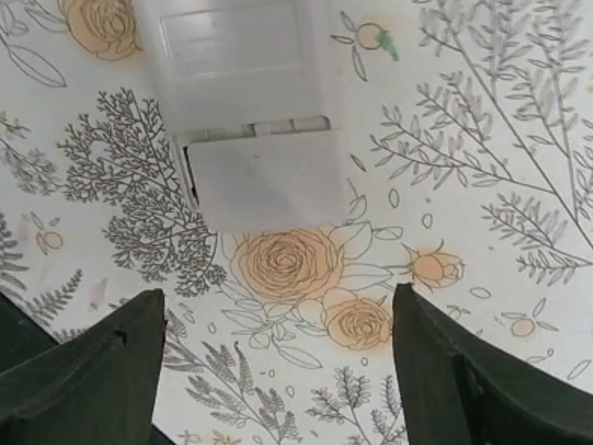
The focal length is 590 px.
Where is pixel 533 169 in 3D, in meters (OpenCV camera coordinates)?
(0.080, -0.018, 0.202)

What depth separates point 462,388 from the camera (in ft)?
0.301

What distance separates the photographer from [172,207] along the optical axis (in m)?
0.216

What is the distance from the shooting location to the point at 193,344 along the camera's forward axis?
250 mm

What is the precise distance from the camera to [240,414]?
27.1cm

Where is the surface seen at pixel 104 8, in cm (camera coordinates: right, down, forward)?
(-5.9, -6.6, 18.1)

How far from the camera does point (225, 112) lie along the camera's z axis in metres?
0.178

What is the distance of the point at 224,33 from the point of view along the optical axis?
6.52 inches

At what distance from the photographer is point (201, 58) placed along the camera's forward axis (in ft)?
0.556

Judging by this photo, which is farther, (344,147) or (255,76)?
(344,147)

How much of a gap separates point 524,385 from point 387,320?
152 mm

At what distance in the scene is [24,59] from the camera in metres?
0.190

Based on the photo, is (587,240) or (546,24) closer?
(546,24)

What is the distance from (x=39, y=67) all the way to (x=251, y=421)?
0.577ft

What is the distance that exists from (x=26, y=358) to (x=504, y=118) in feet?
0.732

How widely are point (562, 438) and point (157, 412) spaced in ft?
0.789

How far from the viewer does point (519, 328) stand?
23.7 centimetres

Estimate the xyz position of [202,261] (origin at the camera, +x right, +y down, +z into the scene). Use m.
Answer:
(-0.036, 0.015, 0.227)

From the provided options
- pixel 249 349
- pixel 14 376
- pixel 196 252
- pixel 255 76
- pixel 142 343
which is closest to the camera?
pixel 14 376

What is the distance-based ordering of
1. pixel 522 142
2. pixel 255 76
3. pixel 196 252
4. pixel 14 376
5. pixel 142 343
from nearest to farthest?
pixel 14 376 → pixel 142 343 → pixel 255 76 → pixel 522 142 → pixel 196 252

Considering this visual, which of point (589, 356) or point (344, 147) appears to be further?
point (589, 356)

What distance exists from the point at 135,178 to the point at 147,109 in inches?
1.07

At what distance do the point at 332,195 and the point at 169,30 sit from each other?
0.070 metres
